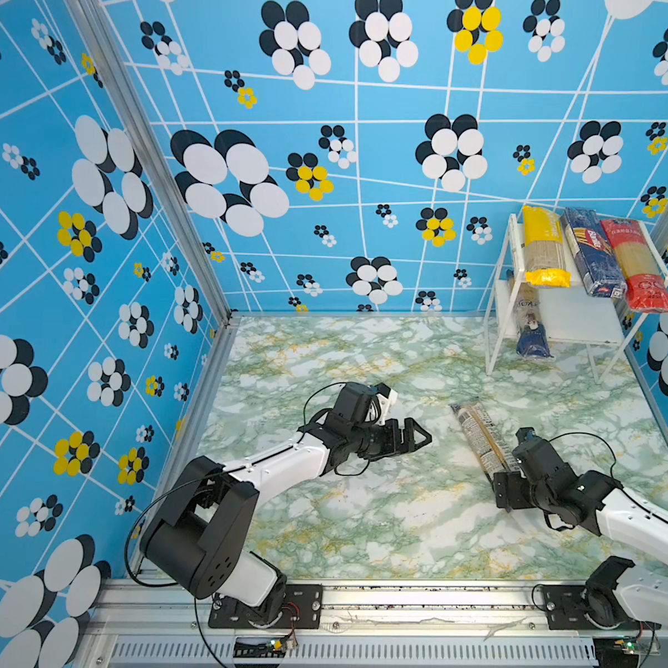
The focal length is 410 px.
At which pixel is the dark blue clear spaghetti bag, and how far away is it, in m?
(533, 339), 0.900 m
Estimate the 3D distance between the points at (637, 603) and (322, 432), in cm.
53.7
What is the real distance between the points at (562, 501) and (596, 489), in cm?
5.3
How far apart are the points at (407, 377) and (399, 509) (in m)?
0.345
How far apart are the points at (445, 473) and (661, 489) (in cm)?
46.7
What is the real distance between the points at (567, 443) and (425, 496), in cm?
36.1
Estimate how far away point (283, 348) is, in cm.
115.2
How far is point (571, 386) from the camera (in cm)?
106.5
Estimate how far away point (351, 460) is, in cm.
94.1
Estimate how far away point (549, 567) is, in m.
0.797
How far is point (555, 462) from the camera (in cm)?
66.6
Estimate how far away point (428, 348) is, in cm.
114.9
